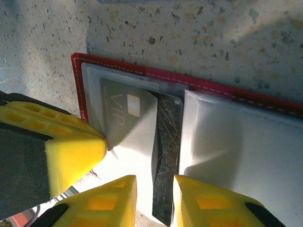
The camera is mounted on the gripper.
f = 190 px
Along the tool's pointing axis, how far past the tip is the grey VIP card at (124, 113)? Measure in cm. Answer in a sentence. The approach depth from the fingertips to the grey VIP card at (124, 113) is about 2.6 cm.
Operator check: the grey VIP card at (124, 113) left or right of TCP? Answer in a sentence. The grey VIP card at (124, 113) is positioned to the gripper's left.
